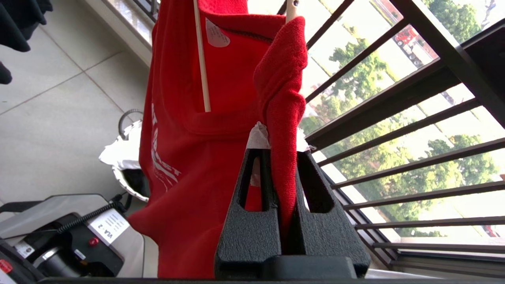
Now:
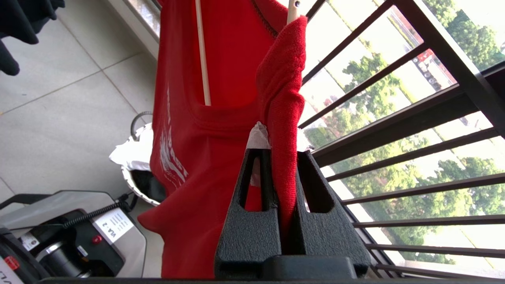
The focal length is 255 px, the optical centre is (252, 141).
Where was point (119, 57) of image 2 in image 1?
[100, 57]
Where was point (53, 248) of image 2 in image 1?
[49, 254]
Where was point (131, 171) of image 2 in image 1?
[123, 170]
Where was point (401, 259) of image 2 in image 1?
[397, 237]
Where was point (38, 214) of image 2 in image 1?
[31, 221]
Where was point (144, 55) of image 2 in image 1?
[127, 53]
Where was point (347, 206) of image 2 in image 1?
[340, 188]
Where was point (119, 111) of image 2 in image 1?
[105, 111]
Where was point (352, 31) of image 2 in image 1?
[331, 14]
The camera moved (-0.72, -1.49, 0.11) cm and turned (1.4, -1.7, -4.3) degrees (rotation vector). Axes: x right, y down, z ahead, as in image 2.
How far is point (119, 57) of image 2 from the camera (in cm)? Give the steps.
In image 1: (100, 57)
Lens distortion: small
Corrected for the turn = (100, 57) rotated by (-1.4, 1.7, 4.3) degrees = (118, 55)
Shift in y = 55 - 57 = -2 px, too small to triangulate
Depth ≈ 138.7 cm
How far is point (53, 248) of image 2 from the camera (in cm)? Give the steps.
In image 1: (49, 254)
Lens distortion: small
Corrected for the turn = (49, 254) rotated by (-1.4, 1.7, 4.3) degrees = (51, 244)
Shift in y = 244 - 248 = -4 px, too small to triangulate
Depth ≈ 86.3 cm
